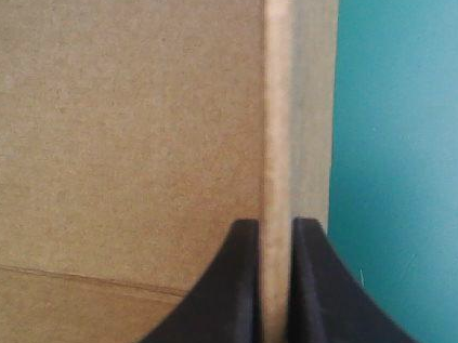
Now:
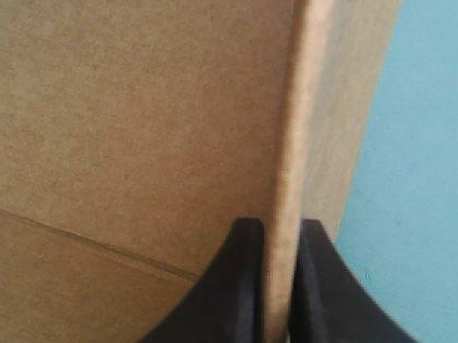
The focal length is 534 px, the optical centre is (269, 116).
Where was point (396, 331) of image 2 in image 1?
on the gripper
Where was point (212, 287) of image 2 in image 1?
on the gripper
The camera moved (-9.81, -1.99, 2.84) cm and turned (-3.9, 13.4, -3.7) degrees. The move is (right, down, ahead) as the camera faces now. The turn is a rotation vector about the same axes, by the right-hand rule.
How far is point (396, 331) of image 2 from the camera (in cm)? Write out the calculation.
Same point in image 1: it moves with the camera, so can't triangulate
Estimated depth ≈ 7.7 cm
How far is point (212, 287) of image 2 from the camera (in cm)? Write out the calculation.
Same point in image 1: it moves with the camera, so can't triangulate
Estimated depth ≈ 8.8 cm
